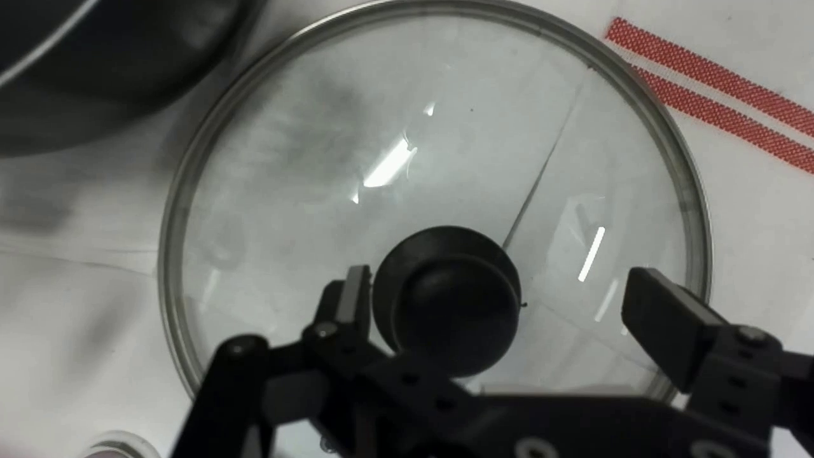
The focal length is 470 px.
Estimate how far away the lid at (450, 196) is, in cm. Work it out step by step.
Real span ~ 24.4 cm
Edges: (172, 193), (703, 200)
Apparent span = sqrt((703 - 172)**2 + (200 - 193)**2) = 531 px
Distance = focal length * real span / apparent span = 470 * 24.4 / 531 = 21.6 cm
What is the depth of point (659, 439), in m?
0.085
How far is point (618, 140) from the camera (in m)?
0.214
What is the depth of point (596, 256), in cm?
22.2
